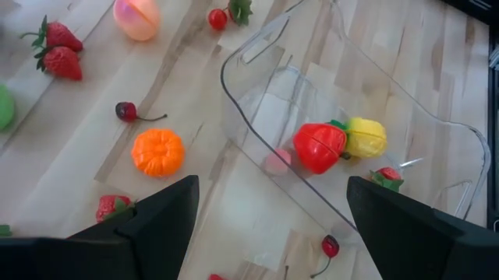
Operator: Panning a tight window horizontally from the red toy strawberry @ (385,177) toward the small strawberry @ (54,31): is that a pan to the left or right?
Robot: left
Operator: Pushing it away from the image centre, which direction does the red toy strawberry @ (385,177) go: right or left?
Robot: right
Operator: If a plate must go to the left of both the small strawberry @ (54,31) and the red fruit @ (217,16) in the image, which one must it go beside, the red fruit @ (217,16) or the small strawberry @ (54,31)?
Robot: the small strawberry
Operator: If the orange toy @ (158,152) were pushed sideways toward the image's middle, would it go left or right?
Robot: right
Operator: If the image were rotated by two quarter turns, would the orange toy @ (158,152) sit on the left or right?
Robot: right
